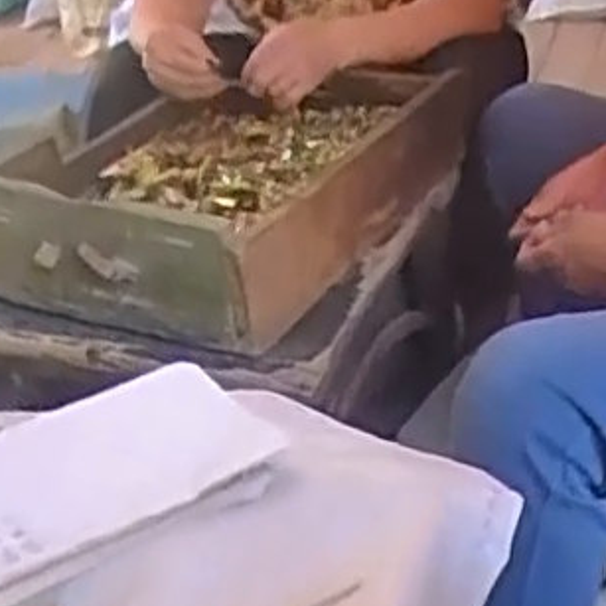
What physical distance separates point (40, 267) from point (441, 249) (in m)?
0.466

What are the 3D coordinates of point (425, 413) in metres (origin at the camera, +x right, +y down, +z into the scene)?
(0.128, 0.115, 1.227)

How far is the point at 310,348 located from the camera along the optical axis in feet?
3.205

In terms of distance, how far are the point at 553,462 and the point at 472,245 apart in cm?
53.2

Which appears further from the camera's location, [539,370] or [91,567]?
[539,370]

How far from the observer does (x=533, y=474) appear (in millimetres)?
795

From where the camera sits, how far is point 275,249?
37.22 inches

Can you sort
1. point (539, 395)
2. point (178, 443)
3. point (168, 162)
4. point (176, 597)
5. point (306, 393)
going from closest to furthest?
point (176, 597), point (178, 443), point (539, 395), point (306, 393), point (168, 162)

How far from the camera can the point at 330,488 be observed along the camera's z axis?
574mm

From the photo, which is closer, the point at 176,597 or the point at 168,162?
the point at 176,597

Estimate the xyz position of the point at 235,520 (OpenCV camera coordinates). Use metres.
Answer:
(-0.031, 0.101, 0.552)

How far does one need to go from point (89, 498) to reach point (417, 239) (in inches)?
29.14

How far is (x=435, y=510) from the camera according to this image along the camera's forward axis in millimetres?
575

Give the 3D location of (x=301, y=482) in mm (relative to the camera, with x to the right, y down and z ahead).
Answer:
(-1, 87, 573)

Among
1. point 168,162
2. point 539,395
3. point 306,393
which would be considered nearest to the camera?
point 539,395

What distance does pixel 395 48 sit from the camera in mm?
1366

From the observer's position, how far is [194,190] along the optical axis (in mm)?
1166

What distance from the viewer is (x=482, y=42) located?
1329mm

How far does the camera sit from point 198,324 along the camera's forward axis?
0.977 metres

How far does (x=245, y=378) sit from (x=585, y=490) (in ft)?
0.997

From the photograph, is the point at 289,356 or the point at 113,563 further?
the point at 289,356

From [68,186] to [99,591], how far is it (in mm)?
732

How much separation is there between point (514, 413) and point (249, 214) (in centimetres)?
38.7
